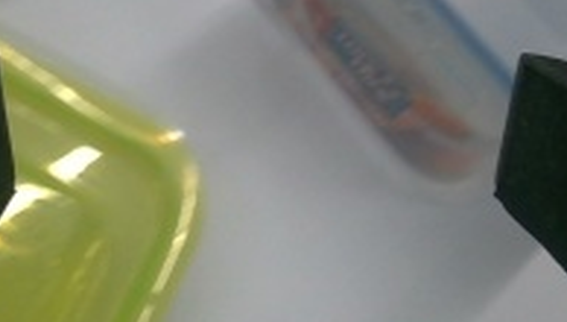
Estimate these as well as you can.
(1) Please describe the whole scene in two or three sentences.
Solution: A shiny, see-through yellow-green plastic item lies on the left over a pale surface. A blurry clear container with a colourful label is at the top, towards the right. Dark gripper fingers show at the left and right edges.
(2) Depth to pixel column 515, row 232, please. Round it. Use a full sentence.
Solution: The distance between the lens and pixel column 515, row 232 is 24 cm.
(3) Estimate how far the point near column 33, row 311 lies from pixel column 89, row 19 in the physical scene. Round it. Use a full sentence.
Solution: The distance from pixel column 89, row 19 to the point near column 33, row 311 is 10 cm.
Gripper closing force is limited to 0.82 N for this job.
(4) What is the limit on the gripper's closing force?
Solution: 0.82 N
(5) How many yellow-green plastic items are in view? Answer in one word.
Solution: One
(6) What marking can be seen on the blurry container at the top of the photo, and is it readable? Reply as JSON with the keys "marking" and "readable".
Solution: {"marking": "pale lettering on a dark blue patch", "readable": false}
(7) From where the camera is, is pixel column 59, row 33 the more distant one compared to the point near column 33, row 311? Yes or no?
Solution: yes
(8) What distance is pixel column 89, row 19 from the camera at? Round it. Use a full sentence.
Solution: From where the picture was taken, pixel column 89, row 19 is about 21 cm away.
